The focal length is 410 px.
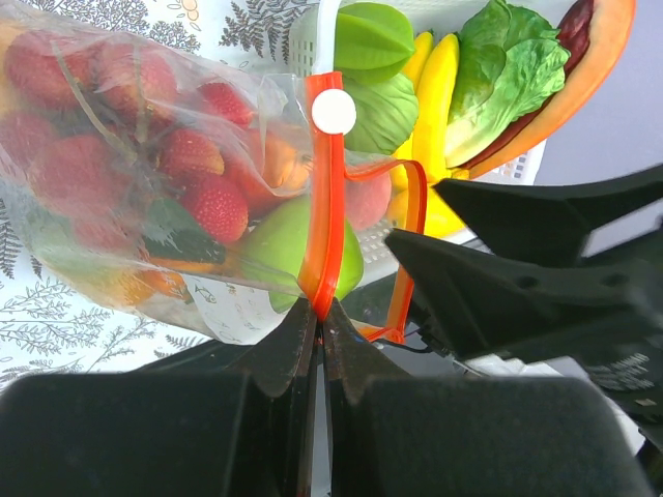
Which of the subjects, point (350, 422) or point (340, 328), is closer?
point (350, 422)

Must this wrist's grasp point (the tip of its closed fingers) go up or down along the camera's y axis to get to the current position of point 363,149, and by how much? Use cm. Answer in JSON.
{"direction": "up", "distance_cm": 10.4}

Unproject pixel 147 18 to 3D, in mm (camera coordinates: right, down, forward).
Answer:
(-126, -168, 289)

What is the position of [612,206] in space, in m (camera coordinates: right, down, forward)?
(0.149, -0.024, 0.207)

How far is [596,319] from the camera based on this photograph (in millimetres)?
157

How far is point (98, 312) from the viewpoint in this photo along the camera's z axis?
14.23 inches

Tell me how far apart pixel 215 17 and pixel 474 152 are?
30.2 centimetres

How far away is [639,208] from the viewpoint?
0.660 feet

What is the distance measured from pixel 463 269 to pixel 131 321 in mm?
317

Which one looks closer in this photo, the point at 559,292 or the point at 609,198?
the point at 559,292

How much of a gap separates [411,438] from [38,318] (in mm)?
390

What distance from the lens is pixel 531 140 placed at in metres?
0.47

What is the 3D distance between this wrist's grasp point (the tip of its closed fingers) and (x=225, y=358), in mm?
364

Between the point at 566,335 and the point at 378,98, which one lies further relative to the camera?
the point at 378,98

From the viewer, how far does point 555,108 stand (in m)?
0.44

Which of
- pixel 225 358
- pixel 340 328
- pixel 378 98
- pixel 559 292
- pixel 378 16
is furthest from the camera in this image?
pixel 225 358

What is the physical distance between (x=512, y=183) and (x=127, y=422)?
0.58 m

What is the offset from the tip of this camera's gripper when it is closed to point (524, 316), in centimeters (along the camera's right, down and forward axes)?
(9.5, 1.2, 3.9)

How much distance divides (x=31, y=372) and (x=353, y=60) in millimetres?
373

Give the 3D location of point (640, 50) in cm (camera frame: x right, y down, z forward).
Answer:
(44.0, -28.0, 55.7)

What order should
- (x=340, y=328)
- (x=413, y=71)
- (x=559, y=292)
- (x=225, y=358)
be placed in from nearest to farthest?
(x=340, y=328)
(x=559, y=292)
(x=413, y=71)
(x=225, y=358)

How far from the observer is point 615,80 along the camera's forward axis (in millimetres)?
587

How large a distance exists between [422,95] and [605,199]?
0.795ft

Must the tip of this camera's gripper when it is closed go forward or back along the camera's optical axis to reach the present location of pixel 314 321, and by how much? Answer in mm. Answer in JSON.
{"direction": "back", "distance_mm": 38}

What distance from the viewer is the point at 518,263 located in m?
0.19

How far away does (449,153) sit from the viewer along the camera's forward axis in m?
0.46

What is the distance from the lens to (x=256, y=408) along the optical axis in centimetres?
3.6
